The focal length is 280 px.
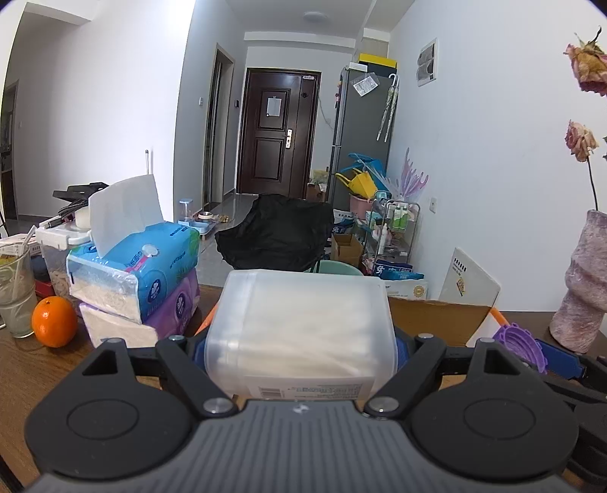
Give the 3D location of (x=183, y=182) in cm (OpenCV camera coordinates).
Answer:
(-117.1, -68.9, 256.0)

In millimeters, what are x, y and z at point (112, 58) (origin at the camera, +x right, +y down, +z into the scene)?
(-1848, -1895, 1802)

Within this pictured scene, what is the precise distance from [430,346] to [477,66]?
1.590 m

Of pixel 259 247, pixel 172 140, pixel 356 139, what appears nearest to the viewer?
pixel 259 247

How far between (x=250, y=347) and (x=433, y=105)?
204.5cm

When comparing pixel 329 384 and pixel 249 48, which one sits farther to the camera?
pixel 249 48

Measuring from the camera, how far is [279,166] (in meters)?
4.363

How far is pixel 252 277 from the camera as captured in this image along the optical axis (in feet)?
0.423

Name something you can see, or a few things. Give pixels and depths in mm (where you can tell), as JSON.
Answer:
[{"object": "cap", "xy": [520, 347]}, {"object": "cardboard box", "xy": [436, 315], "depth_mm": 317}, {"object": "wooden table", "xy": [23, 364]}, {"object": "drinking glass", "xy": [15, 292]}]

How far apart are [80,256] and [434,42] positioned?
2.246 meters

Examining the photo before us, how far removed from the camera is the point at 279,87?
3.886 metres

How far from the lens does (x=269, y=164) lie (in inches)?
171.43

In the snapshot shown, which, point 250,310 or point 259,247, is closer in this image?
point 250,310

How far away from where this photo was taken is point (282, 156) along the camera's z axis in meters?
4.307

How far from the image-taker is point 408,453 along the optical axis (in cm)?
4.2

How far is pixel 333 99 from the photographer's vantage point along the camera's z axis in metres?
3.903

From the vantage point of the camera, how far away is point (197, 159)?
2814 mm

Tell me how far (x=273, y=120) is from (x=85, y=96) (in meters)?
2.842
